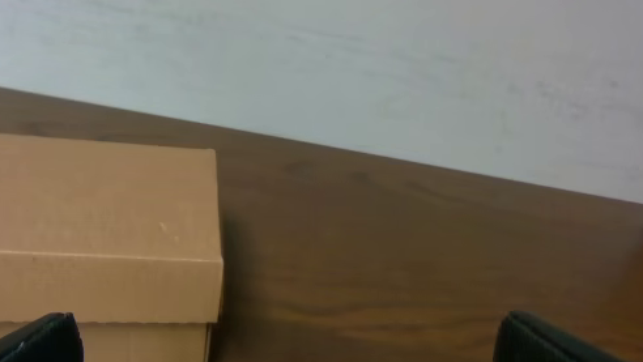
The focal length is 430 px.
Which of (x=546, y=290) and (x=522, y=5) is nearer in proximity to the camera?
(x=546, y=290)

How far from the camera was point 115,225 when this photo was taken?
20.7 cm

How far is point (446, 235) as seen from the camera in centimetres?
47.9

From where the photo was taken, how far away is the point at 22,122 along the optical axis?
1.613 feet

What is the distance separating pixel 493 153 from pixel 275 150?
32.0cm

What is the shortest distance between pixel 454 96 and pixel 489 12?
110mm

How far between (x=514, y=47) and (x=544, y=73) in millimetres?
58

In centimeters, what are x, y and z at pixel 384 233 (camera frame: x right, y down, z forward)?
(6.5, 5.5, 45.4)

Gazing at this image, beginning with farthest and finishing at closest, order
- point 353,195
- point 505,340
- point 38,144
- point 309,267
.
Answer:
point 353,195
point 309,267
point 38,144
point 505,340

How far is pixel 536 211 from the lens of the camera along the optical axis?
584 millimetres

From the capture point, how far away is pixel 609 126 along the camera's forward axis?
62.8 cm

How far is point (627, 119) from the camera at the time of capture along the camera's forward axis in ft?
2.045

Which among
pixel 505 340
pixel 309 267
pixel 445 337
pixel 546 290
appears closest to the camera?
pixel 505 340

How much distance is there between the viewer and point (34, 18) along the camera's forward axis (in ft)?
1.760

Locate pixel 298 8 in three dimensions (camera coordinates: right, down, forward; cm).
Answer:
(-3.0, -21.8, 53.9)

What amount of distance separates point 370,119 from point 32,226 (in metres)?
0.484

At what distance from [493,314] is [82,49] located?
1.936 ft

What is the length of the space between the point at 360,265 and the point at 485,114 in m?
0.336

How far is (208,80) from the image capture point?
0.581 meters

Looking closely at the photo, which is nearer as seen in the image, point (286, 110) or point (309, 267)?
point (309, 267)

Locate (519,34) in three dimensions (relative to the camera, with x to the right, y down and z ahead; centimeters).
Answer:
(24.9, -18.5, 56.4)

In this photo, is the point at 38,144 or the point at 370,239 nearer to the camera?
the point at 38,144

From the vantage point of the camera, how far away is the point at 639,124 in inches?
24.72
